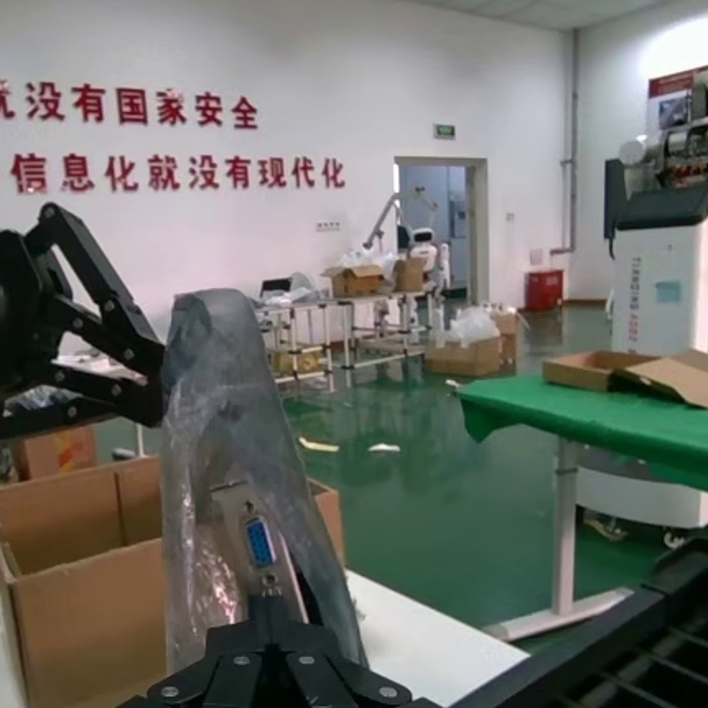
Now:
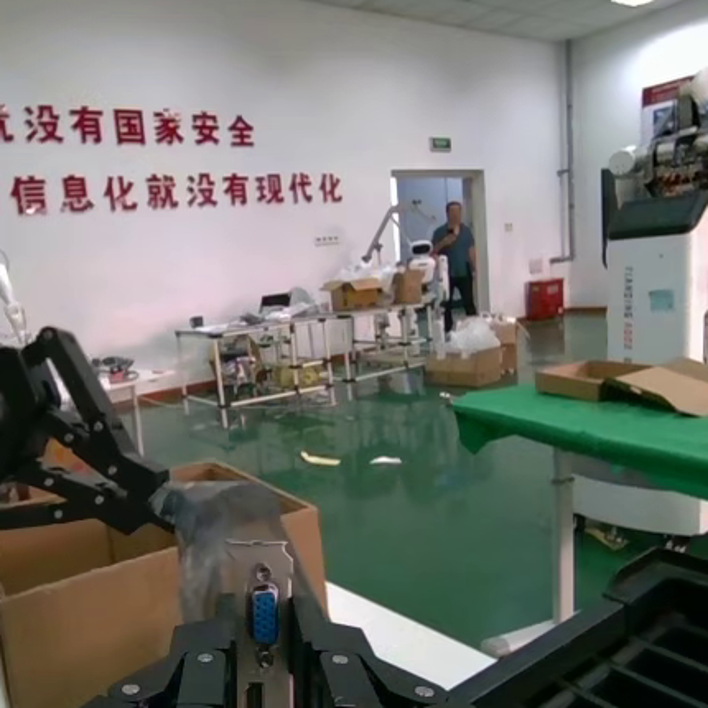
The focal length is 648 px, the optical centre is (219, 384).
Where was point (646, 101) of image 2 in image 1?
[652, 92]
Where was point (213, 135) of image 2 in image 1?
[216, 117]
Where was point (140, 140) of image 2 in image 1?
[143, 120]
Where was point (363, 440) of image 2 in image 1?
[360, 427]
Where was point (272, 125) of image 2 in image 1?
[278, 106]
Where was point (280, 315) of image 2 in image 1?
[281, 300]
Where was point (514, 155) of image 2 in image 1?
[518, 144]
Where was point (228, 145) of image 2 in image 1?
[231, 127]
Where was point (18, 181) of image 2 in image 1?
[19, 159]
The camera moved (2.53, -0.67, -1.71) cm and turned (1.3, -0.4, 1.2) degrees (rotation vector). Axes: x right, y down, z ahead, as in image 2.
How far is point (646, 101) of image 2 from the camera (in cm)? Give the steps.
Same point in image 1: (652, 92)
Lens distortion: too large to triangulate
Depth ~ 695.7 cm
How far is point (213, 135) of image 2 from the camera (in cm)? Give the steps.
Same point in image 1: (216, 117)
Lens distortion: small
Corrected for the turn = (216, 117) rotated by (-1.3, 0.4, -1.2) degrees = (215, 134)
Disparity in x = 215 - 213 = 2 px, too small to triangulate
Depth ~ 571.8 cm
